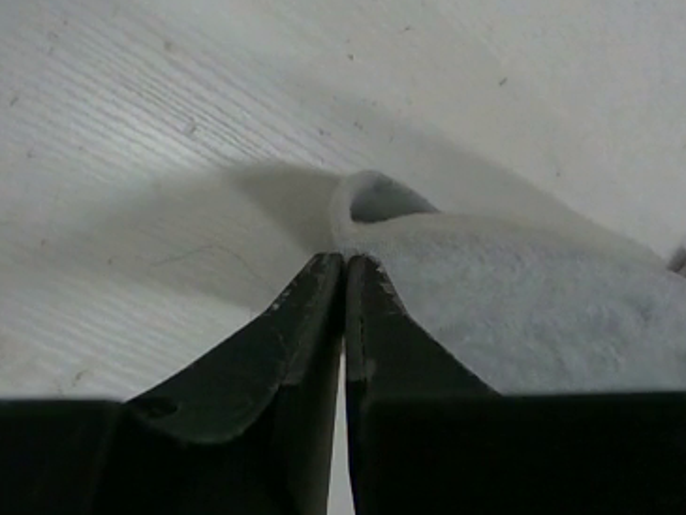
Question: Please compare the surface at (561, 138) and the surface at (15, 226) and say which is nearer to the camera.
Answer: the surface at (15, 226)

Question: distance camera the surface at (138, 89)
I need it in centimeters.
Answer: about 21.2 centimetres

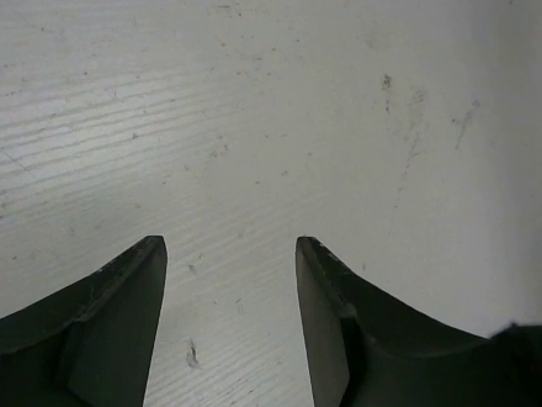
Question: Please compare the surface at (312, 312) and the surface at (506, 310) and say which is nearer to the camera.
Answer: the surface at (312, 312)

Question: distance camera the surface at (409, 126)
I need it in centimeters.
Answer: about 30.5 centimetres

